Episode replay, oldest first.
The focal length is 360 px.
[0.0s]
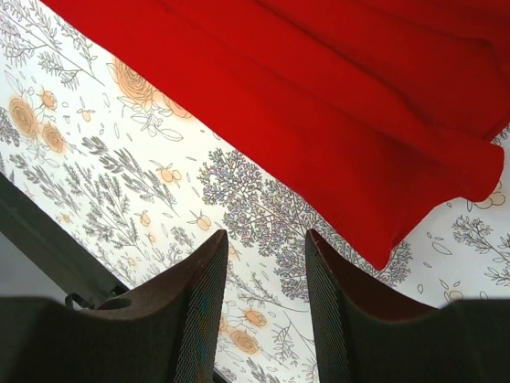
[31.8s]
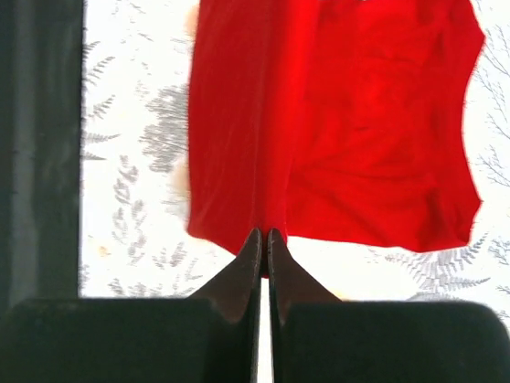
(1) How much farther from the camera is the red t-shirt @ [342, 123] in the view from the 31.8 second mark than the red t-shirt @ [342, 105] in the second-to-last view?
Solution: 13.8 cm
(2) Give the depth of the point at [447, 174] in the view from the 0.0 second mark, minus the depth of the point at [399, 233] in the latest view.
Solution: -16.0 cm
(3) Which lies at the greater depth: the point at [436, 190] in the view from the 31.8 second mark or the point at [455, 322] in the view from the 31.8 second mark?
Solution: the point at [436, 190] in the view from the 31.8 second mark
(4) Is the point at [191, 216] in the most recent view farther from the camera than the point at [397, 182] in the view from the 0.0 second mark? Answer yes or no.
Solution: yes
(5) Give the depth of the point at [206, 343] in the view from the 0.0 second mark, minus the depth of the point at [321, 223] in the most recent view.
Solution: -22.6 cm
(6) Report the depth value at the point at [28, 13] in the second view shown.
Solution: 34.3 cm
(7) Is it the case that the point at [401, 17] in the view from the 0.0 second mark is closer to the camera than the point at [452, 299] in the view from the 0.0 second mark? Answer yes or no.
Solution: yes
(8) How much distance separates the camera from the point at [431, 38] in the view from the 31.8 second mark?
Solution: 31.5 cm
